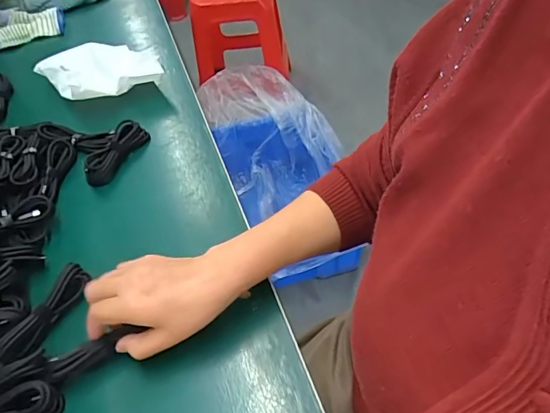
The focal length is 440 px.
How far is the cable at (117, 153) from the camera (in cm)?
58.7
